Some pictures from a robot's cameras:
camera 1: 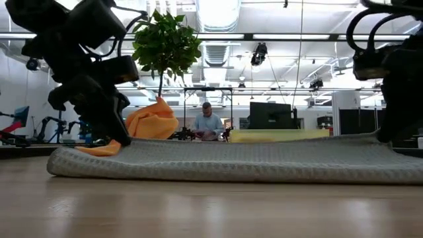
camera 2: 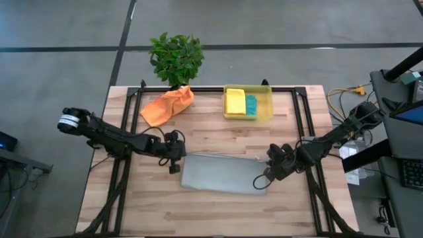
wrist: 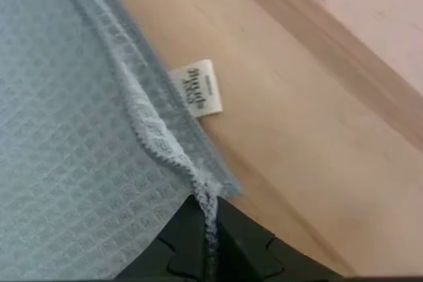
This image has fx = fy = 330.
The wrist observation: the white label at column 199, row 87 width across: 0.018m
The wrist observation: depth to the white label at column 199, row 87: 0.152m
